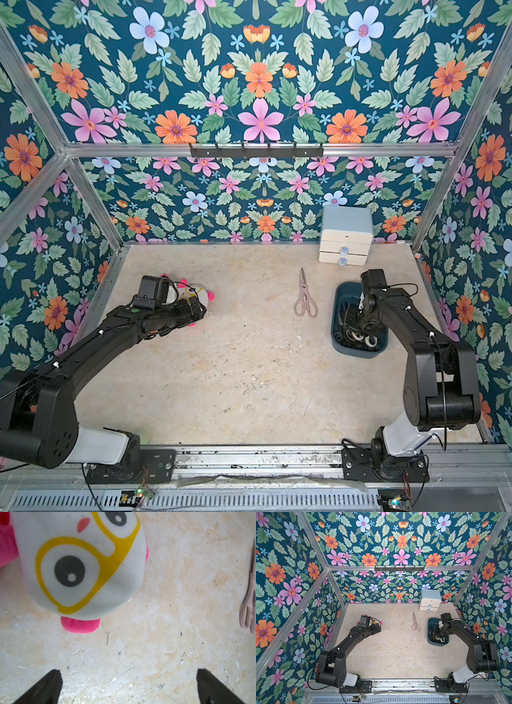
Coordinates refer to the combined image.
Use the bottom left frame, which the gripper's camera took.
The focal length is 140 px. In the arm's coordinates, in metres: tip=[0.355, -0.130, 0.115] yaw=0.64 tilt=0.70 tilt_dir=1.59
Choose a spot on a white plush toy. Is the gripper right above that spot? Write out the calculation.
White plush toy: at (77, 554)
Spot straight below the gripper: (97, 643)
Gap right in the image ~ -0.034 m
Gap up in the image ~ 0.078 m
Image right, in the arm's axes = (cos(yaw), sin(yaw)) = (cos(0.64), sin(0.64)) = (0.802, 0.597)
Image up, in the arm's axes = (-sin(yaw), cos(yaw)) = (-0.597, 0.802)
Move = gap right * image right + gap up * image up = -0.034 * (0.802, 0.597) + 0.078 * (-0.597, 0.802) = (-0.074, 0.042) m
Goal = tip + move = (0.355, -0.130) + (-0.074, 0.042) = (0.281, -0.088) m
Length of the move = sqrt((-0.074)**2 + 0.042**2) = 0.085 m
Lined up (within 0.02 m)? 0.085 >= 0.02, so no
